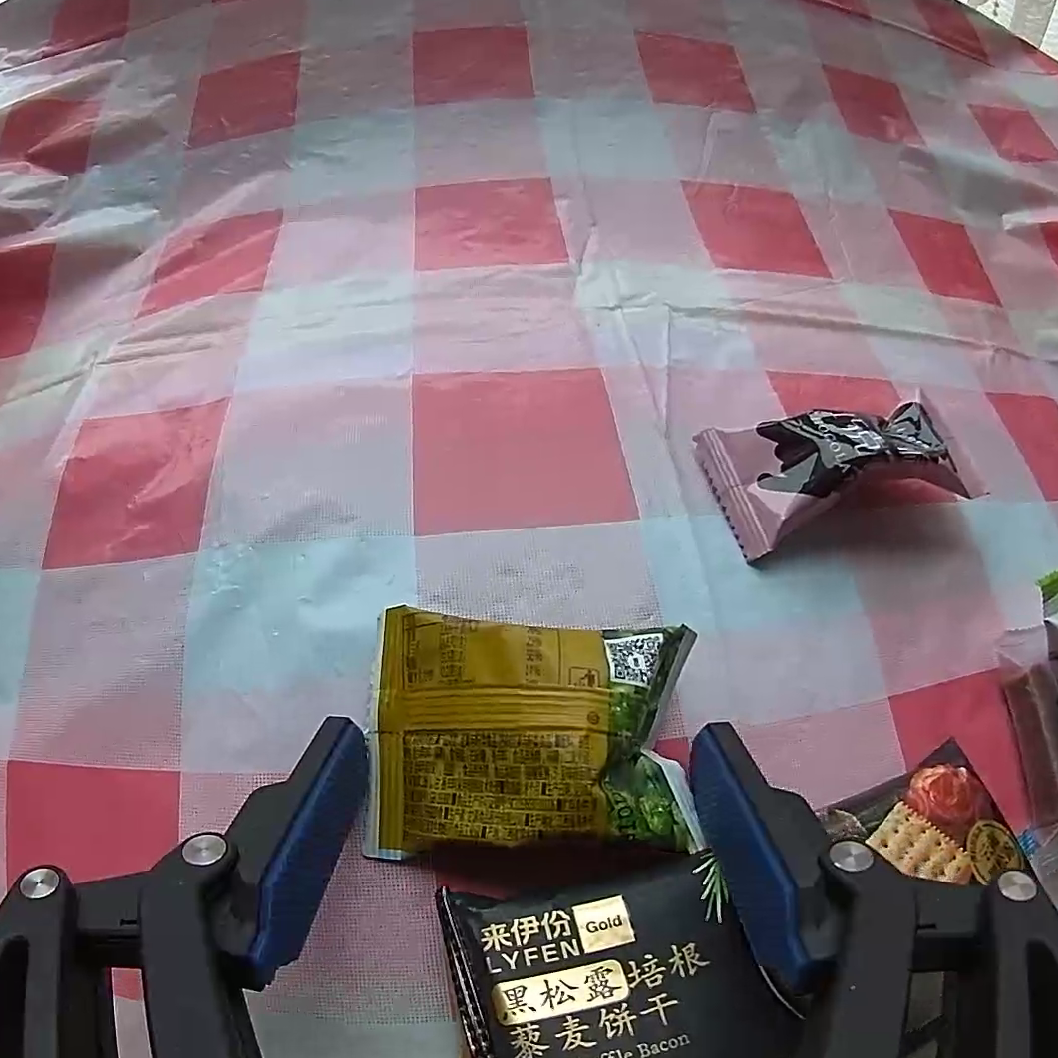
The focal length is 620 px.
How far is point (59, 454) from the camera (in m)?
0.154
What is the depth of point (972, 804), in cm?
10.3
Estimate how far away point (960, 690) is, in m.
0.134
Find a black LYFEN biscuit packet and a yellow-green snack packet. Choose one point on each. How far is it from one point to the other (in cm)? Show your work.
Black LYFEN biscuit packet: pixel (627, 1035), depth ~ 7.6 cm
Yellow-green snack packet: pixel (506, 734), depth ~ 11.0 cm
Difference across the image ~ 4.8 cm
Depth difference = 11.0 - 7.6 = 3.4 cm
Total distance = sqrt(difference across the image**2 + depth difference**2) = sqrt(4.8**2 + 3.4**2) = 5.9 cm
